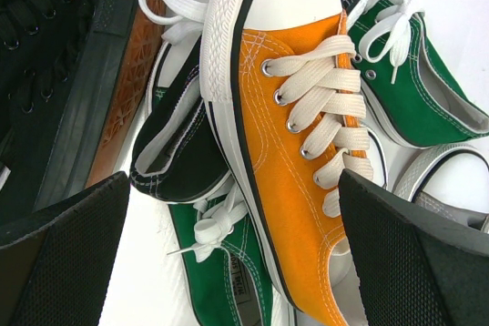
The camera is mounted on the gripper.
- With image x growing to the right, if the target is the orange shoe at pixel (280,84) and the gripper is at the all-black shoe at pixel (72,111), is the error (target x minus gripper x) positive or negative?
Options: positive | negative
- positive
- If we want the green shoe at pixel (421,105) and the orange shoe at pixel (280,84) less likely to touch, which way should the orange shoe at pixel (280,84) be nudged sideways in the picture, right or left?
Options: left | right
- left
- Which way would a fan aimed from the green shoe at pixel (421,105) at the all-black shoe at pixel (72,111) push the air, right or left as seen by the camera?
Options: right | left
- left
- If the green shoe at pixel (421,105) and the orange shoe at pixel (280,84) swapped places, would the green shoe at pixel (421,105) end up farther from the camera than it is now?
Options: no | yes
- no
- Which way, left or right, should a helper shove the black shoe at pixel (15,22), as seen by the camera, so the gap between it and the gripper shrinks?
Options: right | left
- right
